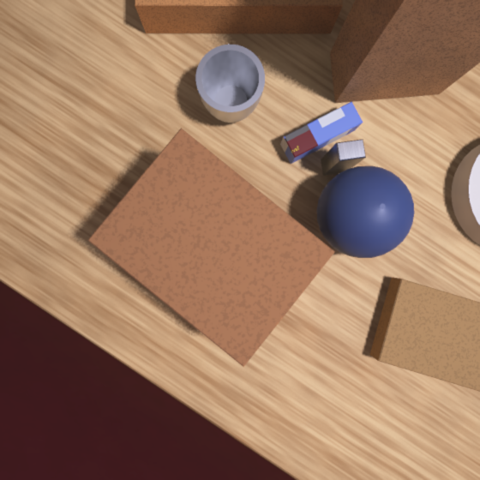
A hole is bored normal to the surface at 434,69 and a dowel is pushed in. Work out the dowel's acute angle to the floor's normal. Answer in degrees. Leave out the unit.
90

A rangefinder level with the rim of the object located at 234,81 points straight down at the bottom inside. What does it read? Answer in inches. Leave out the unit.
1.6

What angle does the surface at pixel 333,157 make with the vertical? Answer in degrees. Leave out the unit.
0

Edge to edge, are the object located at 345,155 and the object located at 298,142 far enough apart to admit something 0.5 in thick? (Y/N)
N

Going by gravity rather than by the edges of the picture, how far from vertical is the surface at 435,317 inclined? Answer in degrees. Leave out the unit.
90

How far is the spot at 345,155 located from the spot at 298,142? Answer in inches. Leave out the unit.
1.8

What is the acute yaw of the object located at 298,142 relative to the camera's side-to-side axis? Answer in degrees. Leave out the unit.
28

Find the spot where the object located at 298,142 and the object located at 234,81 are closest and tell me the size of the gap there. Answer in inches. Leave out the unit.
1.3

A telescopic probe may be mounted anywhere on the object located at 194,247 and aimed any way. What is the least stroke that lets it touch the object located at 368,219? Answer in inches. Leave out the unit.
0.5

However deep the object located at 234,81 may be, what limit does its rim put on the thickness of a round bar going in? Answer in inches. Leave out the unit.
1.7

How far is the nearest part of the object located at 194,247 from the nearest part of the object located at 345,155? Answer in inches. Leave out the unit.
2.5

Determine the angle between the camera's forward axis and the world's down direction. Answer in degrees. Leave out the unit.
2

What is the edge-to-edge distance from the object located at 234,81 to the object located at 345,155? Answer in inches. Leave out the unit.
2.7

